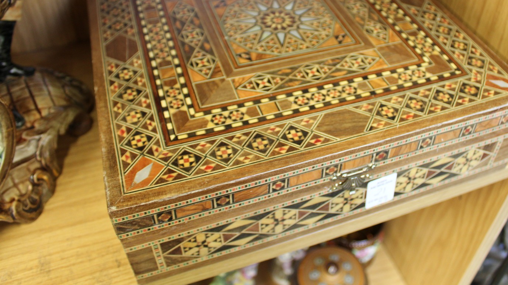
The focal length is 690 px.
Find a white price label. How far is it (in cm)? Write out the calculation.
Position in the image: (380, 190)
Opposite edges: (366, 208), (397, 173)
Span in the image = √((397 - 366)² + (208 - 173)²) = 47 px
True span ≈ 3.9 cm
Distance from the camera = focal length × true span / span in the image = 690 × 3.9 / 47 = 57.3 cm
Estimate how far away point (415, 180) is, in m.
0.582
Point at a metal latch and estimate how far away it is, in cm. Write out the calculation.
Position in the image: (352, 178)
Opposite edges: (332, 187), (375, 166)
Span in the image = √((375 - 332)² + (187 - 166)²) = 48 px
True span ≈ 3.8 cm
Distance from the camera = focal length × true span / span in the image = 690 × 3.8 / 48 = 54.6 cm
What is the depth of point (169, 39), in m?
0.616
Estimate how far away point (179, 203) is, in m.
0.492
